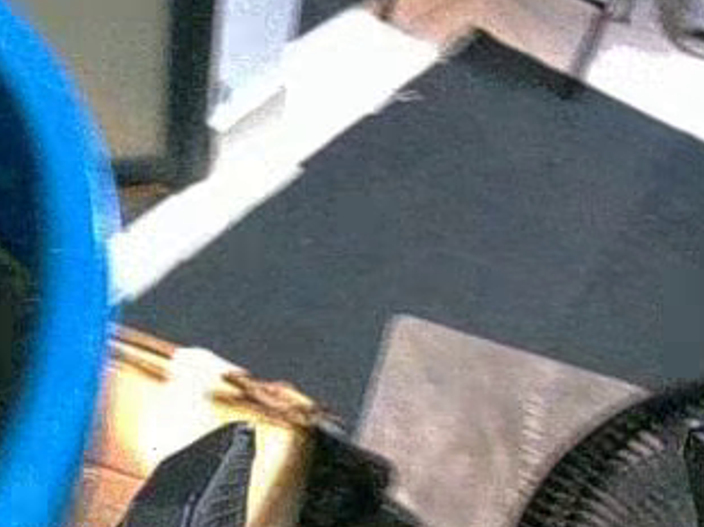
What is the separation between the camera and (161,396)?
478 millimetres

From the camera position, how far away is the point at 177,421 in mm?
472

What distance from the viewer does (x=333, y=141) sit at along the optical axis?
1.343 m

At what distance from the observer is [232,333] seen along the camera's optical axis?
105.8cm

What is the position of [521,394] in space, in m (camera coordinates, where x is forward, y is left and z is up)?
(1.065, -0.200, -0.155)

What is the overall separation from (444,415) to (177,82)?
50.9 centimetres

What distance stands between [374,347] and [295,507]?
556 mm

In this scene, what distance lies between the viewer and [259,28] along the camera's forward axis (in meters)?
1.187

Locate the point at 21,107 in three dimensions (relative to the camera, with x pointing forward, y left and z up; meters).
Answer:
(0.215, 0.076, 0.035)

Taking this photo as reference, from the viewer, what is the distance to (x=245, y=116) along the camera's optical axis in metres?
1.248

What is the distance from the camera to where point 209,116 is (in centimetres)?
117.1

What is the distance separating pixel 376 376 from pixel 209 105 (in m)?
0.400

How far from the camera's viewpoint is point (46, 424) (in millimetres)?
162

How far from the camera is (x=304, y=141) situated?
4.377 ft

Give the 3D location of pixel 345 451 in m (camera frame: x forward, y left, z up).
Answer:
(0.503, 0.003, -0.105)
